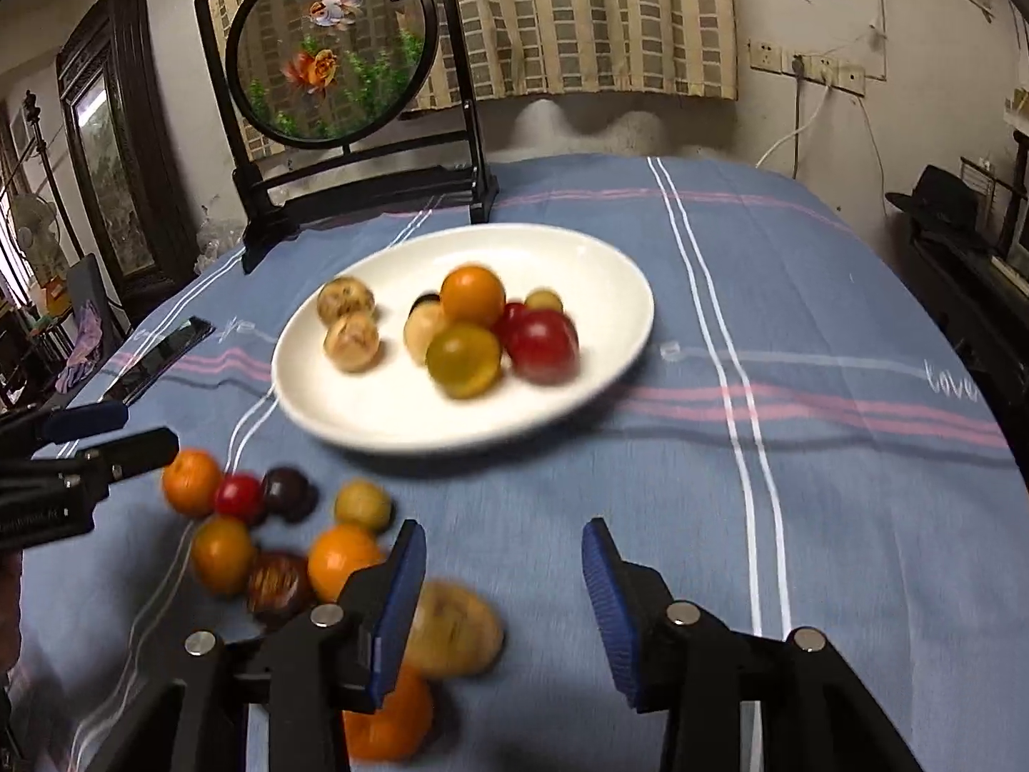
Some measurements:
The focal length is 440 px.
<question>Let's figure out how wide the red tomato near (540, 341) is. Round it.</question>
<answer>4 cm.</answer>
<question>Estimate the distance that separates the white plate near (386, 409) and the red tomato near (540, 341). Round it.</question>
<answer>10 cm.</answer>
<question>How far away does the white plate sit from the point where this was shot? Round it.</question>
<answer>26 cm.</answer>
